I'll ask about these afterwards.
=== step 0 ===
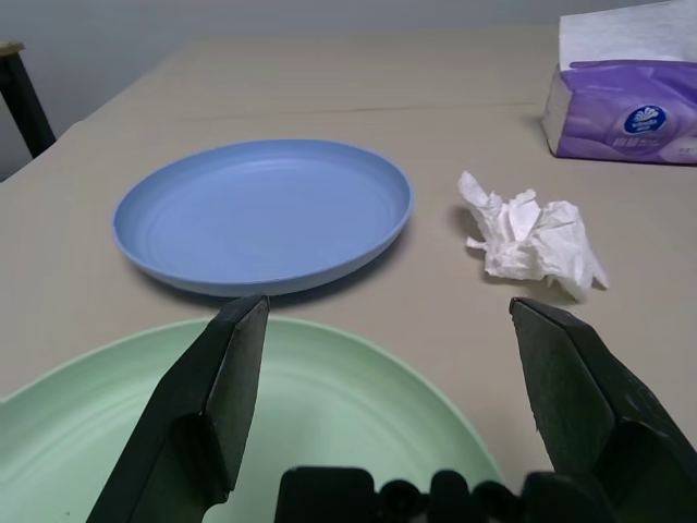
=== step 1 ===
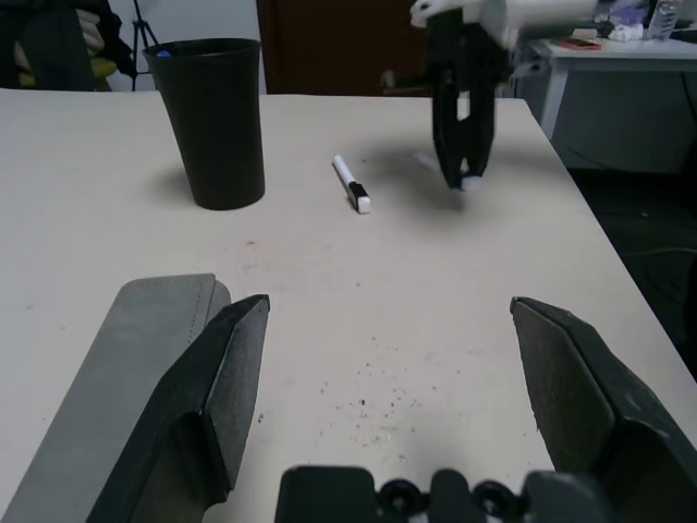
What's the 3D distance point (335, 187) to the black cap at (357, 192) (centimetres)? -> 3.9 centimeters.
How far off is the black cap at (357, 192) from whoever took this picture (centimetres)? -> 33.7 centimeters.
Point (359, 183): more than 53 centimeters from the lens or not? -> No.
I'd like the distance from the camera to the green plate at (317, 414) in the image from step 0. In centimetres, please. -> 17.6 centimeters.
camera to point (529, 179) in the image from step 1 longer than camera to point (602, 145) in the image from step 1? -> No.
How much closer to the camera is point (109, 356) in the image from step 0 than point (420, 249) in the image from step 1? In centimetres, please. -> 10.1 centimeters.
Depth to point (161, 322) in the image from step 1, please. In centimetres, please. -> 19.7 centimeters.
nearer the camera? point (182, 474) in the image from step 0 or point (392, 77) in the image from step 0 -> Point (182, 474) in the image from step 0.
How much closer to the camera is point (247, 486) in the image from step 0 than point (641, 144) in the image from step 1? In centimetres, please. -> 166.7 centimeters.
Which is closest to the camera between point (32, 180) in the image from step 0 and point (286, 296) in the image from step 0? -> Point (286, 296) in the image from step 0.
